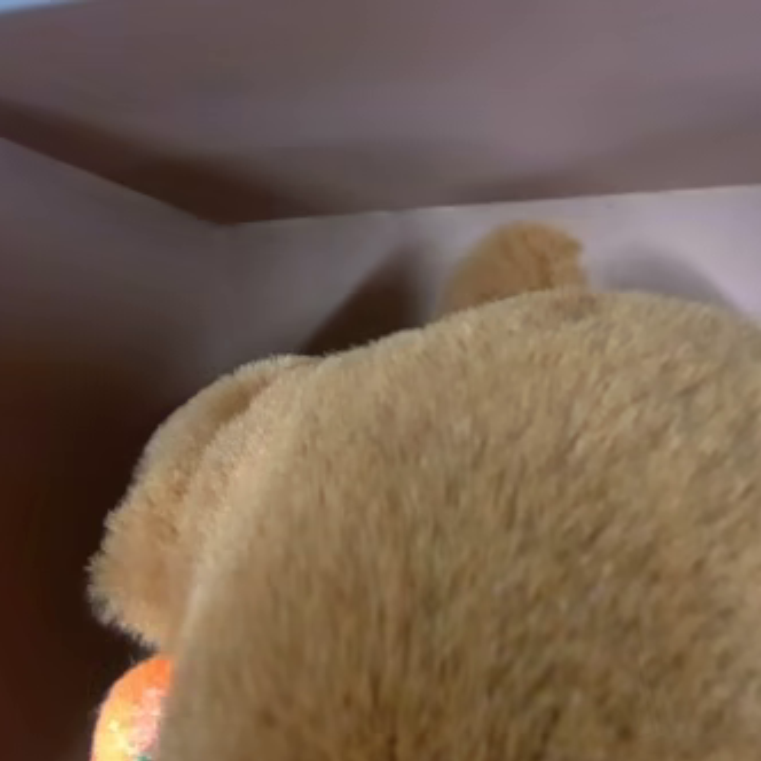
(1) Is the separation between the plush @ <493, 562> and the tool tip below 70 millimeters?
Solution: Yes.
